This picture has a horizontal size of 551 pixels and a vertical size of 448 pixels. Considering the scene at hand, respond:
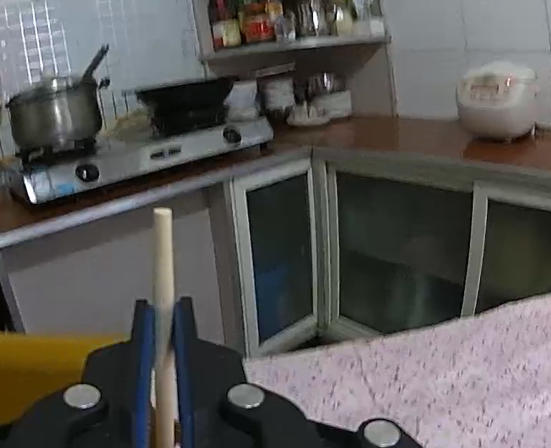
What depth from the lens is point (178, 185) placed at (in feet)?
3.337

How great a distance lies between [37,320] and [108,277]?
0.205 meters

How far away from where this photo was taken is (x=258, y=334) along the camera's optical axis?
133.4cm

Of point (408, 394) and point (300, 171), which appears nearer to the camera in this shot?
point (408, 394)

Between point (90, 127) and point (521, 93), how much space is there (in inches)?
45.31

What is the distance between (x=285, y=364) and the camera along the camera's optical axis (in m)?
0.383

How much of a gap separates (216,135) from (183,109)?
150 millimetres

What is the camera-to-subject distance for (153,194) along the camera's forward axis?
3.197 feet

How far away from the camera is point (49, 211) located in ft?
2.848

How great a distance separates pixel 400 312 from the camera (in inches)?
51.26

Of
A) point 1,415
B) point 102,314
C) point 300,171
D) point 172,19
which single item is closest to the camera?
point 1,415

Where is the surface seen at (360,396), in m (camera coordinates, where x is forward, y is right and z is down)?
(0.334, 0.074, 0.137)

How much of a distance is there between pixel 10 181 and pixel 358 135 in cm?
108.9

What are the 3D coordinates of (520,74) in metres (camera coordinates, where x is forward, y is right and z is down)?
(1.036, 0.704, -0.381)

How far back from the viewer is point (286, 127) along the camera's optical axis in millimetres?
1631

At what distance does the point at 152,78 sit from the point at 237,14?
425 mm

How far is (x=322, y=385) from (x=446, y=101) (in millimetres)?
1436

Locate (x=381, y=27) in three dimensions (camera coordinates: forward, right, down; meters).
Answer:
(1.563, 0.446, -0.734)

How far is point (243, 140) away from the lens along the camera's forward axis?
1.212 m

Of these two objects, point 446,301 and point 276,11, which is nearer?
point 446,301

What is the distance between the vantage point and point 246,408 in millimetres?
79

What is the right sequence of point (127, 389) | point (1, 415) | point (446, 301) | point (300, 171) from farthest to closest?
point (300, 171)
point (446, 301)
point (1, 415)
point (127, 389)

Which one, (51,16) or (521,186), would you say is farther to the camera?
(51,16)
